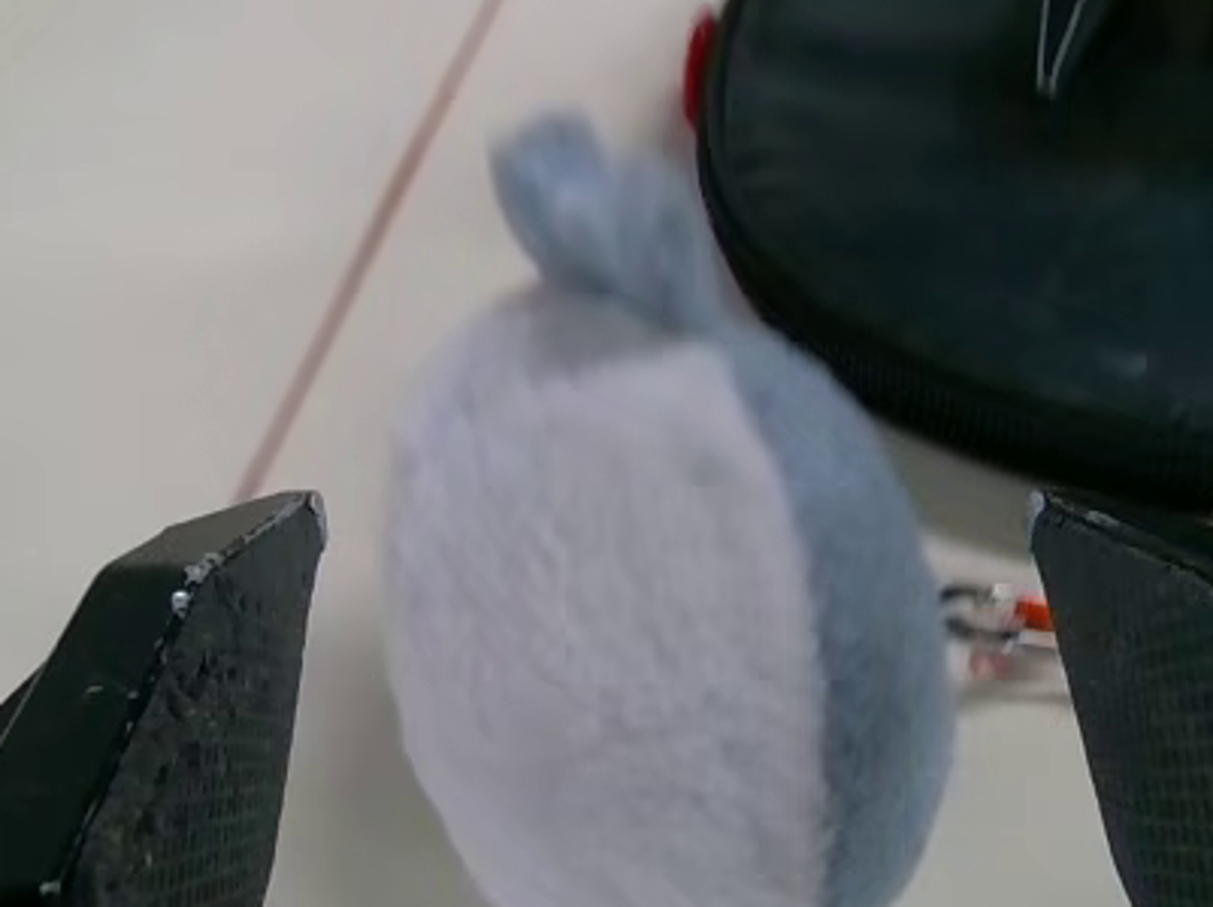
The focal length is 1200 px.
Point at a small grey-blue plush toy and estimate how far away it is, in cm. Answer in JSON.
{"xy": [660, 711], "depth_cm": 11.4}
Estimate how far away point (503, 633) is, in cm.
12.0
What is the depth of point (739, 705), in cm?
11.2
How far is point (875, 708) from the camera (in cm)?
11.5
